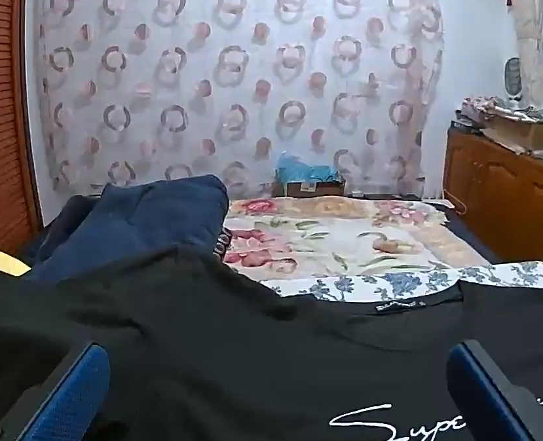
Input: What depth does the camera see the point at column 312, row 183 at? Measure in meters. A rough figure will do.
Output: 2.0 m
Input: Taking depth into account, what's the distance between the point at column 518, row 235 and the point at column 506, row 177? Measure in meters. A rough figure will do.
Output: 0.3 m
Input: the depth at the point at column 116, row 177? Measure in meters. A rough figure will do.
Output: 2.0 m
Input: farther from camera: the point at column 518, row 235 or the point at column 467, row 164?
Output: the point at column 467, row 164
